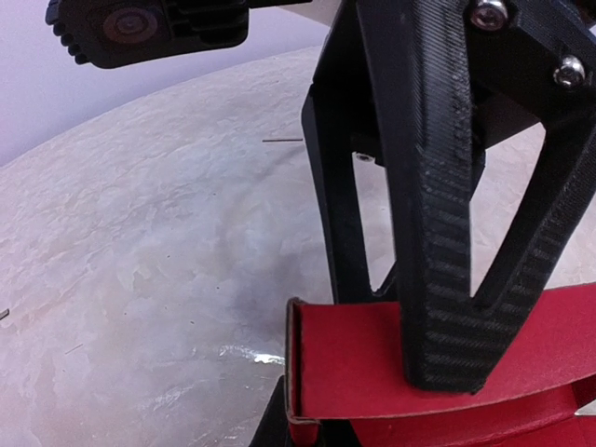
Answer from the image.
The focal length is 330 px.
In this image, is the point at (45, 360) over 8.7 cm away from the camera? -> Yes.
